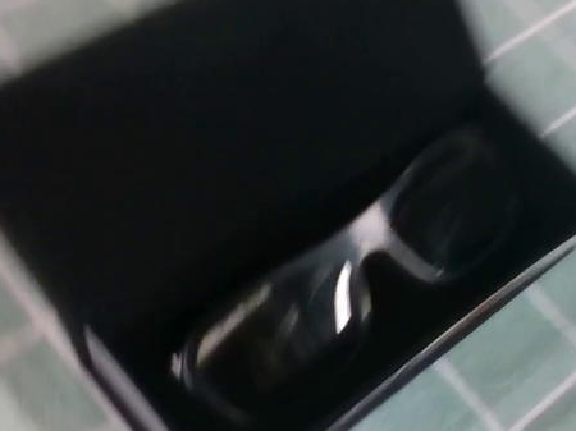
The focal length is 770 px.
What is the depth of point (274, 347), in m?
0.213
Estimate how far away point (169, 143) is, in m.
0.209
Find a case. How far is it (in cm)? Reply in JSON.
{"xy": [156, 166], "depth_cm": 20.8}
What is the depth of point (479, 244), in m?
0.239
